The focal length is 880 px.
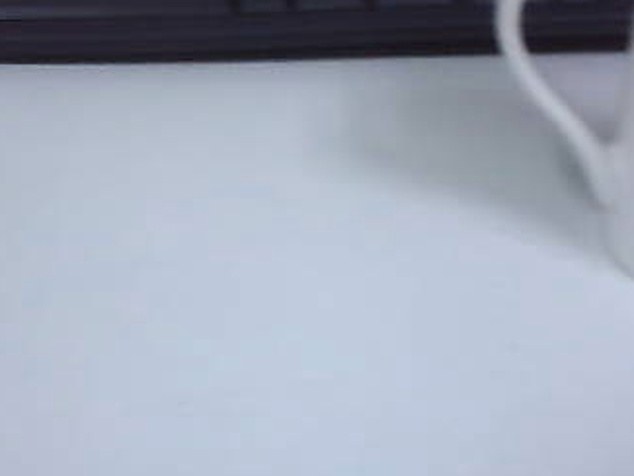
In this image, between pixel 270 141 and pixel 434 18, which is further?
pixel 434 18

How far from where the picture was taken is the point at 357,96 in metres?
0.368

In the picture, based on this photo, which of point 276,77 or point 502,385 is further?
point 276,77

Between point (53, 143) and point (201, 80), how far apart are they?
0.074m

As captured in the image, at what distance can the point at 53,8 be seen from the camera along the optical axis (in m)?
0.378

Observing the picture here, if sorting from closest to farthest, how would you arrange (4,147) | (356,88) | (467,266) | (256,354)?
(256,354) → (467,266) → (4,147) → (356,88)

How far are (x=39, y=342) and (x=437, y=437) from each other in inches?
4.37

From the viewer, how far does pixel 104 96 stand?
364 millimetres

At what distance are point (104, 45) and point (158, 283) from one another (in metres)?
0.156

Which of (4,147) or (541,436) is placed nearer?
(541,436)

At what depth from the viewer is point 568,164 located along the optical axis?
32.6 centimetres

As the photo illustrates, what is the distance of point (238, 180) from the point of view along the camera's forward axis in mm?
314

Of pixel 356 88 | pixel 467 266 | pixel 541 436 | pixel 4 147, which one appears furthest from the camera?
pixel 356 88

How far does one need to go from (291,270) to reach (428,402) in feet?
0.219

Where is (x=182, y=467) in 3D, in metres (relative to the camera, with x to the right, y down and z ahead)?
(-0.032, 0.054, 0.209)

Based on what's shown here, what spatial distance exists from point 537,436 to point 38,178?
0.631 ft

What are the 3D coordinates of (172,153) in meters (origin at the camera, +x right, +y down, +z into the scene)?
(-0.053, -0.031, 0.328)

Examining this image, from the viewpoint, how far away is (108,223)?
290mm

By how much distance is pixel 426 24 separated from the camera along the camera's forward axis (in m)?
0.382

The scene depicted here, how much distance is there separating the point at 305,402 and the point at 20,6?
9.48 inches

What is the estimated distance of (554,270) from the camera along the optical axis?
0.901 ft

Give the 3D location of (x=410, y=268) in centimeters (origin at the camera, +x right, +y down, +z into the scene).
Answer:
(2.9, 0.9, 27.3)

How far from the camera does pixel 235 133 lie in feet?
1.120
